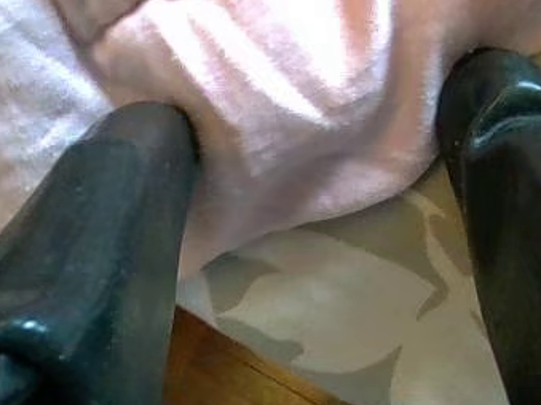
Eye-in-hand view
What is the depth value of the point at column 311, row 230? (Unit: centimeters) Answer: 11.3
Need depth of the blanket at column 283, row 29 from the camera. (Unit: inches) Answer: 3.3
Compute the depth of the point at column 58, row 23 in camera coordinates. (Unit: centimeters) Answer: 9.1
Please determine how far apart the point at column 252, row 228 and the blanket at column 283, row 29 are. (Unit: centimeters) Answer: 4.0
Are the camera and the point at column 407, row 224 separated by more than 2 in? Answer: Yes
